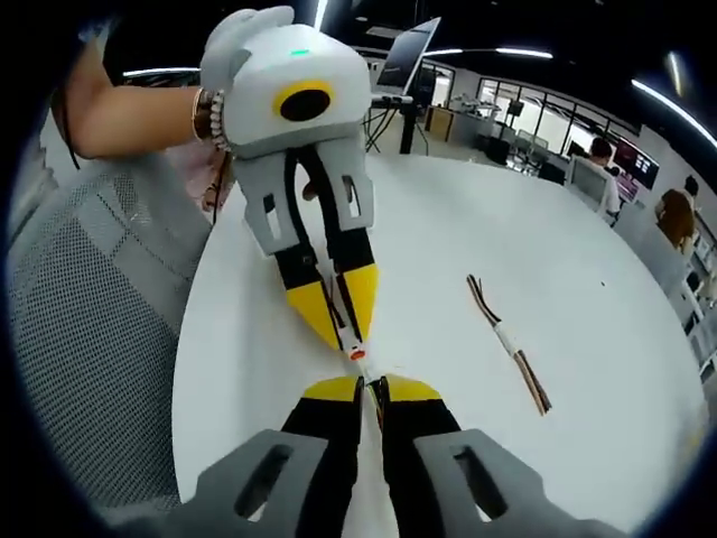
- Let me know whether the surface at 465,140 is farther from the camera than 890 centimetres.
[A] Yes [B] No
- B
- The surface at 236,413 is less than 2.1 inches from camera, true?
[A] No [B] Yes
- A
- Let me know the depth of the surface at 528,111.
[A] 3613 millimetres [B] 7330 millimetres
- A
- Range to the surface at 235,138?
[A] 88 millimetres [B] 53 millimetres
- A
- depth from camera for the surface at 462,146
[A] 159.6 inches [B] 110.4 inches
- A
